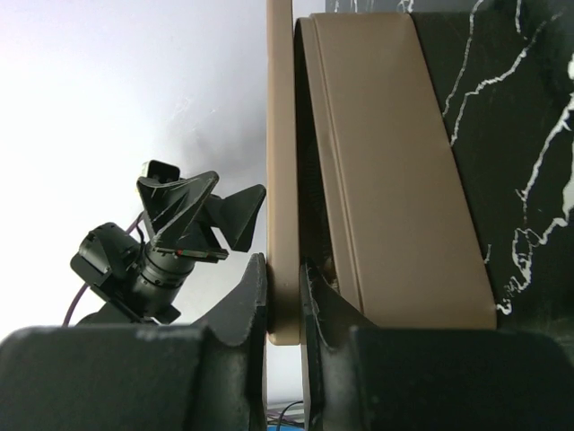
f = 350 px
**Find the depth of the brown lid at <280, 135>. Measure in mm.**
149 millimetres

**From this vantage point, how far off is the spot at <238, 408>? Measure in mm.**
60 millimetres

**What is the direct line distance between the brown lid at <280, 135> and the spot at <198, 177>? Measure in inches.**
7.5 inches

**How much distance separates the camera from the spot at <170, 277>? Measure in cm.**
38.2 centimetres

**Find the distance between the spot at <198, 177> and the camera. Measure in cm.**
32.2 centimetres

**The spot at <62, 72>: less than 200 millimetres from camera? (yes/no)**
no

